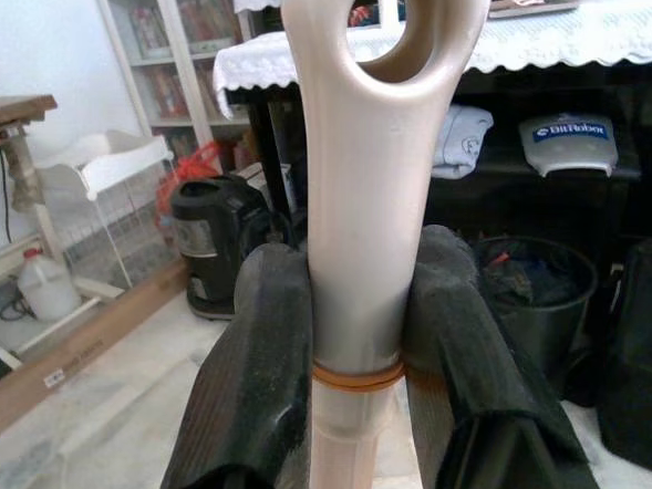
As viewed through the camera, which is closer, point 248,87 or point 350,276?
point 350,276

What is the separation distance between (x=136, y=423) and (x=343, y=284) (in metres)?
1.150

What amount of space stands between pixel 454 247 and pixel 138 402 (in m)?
1.187

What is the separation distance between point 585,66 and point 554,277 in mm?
423

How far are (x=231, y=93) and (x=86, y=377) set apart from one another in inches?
34.41

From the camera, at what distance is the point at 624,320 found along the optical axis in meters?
0.845

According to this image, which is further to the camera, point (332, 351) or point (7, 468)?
point (7, 468)

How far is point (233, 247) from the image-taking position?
1207mm

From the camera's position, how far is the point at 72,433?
1057mm

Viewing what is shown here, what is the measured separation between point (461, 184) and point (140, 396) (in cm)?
93.7

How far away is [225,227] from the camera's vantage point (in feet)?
3.932

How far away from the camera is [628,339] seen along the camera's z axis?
2.664 feet

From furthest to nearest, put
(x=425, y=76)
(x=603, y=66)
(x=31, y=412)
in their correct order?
1. (x=31, y=412)
2. (x=603, y=66)
3. (x=425, y=76)

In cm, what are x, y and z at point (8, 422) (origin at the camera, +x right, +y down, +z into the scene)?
(-77.5, 43.3, 110.0)

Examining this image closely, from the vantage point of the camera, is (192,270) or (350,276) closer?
(350,276)

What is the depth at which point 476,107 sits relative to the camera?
1077 mm

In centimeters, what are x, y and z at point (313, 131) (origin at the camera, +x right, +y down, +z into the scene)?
(-0.2, -1.8, 7.0)

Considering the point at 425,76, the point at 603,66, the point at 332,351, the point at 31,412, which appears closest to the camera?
the point at 425,76

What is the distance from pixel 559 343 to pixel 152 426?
90.6 cm

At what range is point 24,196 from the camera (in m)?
1.379

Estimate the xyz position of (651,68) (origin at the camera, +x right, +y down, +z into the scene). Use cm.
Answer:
(61.3, -33.3, 85.1)

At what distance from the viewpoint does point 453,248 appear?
0.099 metres

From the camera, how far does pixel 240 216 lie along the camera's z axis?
119.9cm
